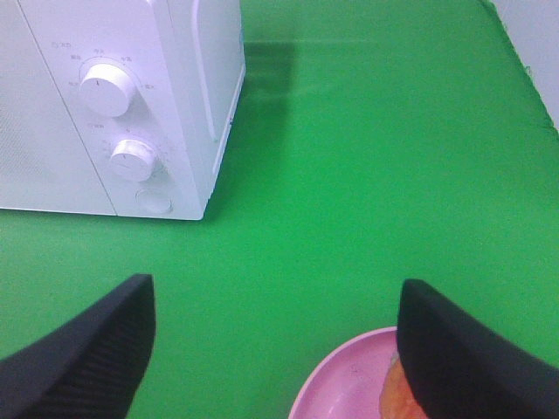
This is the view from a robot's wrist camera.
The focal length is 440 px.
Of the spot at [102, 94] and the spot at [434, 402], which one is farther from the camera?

The spot at [102, 94] lies farther out.

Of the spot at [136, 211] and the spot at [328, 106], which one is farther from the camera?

The spot at [328, 106] lies farther out.

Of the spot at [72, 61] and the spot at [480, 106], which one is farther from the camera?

The spot at [480, 106] lies farther out.

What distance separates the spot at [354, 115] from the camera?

Around 59.2 cm.

